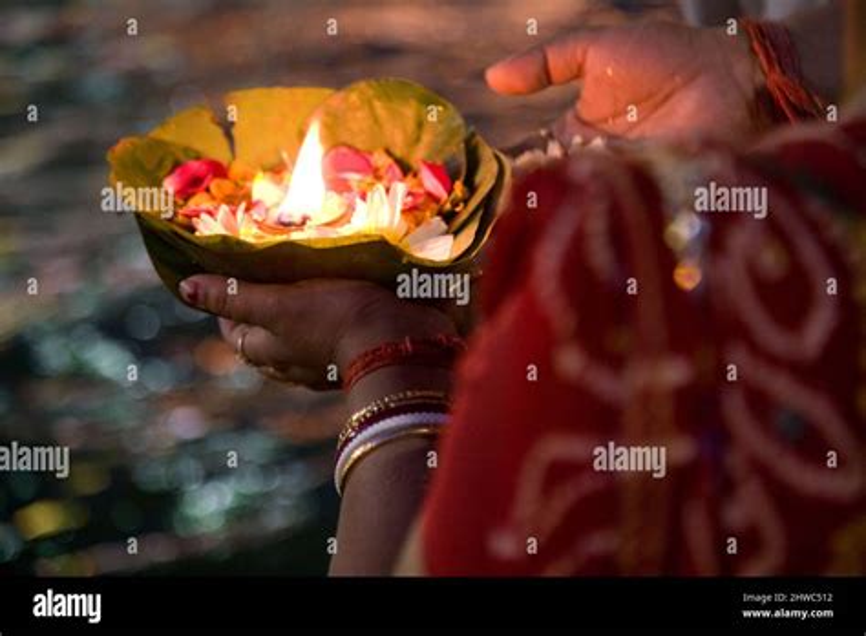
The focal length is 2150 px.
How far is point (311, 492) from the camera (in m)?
1.547
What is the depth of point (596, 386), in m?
0.720
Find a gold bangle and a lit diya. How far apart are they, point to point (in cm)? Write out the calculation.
Gold bangle: at (388, 404), depth ≈ 100.6 cm
Lit diya: at (313, 185), depth ≈ 120.8 cm
Offset across the image ≈ 12.4 cm
Depth offset = 120.8 − 100.6 = 20.2 cm
Straight-line distance = √(offset across the image² + depth offset²) = √(12.4² + 20.2²) = 23.7 cm
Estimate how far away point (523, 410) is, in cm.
72.0
